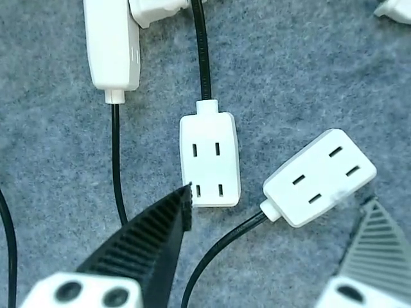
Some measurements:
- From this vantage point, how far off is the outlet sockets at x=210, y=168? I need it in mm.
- Somewhere near 163 mm.
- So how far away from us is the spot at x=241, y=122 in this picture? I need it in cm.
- That's 17.6 cm.
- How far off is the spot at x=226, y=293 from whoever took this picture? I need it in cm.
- Close to 18.3 cm.
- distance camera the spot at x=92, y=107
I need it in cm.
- The camera is 19.1 cm from the spot at x=92, y=107.
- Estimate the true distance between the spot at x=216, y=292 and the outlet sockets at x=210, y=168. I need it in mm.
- I get 82 mm.
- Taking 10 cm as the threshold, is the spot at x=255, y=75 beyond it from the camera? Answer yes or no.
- Yes.
